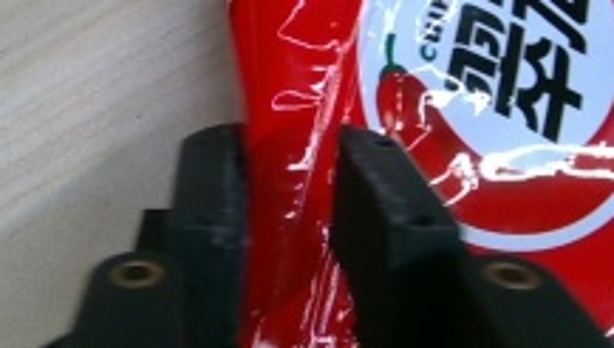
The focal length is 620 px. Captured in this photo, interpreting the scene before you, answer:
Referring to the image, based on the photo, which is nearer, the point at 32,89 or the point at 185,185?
the point at 185,185

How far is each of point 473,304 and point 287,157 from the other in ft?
0.128

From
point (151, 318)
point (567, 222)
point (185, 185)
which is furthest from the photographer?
point (567, 222)

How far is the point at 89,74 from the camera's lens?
116mm

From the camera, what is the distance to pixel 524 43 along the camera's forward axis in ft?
0.435

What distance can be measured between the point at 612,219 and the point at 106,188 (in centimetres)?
9.8

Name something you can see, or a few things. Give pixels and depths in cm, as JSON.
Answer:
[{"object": "packet", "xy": [539, 83], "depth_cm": 13.1}]

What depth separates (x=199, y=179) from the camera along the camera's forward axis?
83mm

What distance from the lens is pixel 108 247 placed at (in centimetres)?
11.0

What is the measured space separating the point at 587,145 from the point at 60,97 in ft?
0.343

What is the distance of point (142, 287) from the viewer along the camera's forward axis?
2.59 inches

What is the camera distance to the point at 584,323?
0.066 metres

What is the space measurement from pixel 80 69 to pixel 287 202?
52 millimetres

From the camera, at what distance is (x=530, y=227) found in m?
0.125

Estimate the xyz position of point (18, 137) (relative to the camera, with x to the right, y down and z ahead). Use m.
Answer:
(-0.054, -0.007, 0.110)

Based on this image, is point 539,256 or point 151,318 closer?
point 151,318

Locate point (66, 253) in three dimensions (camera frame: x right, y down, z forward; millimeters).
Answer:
(-44, 14, 108)

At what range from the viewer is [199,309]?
7.3cm
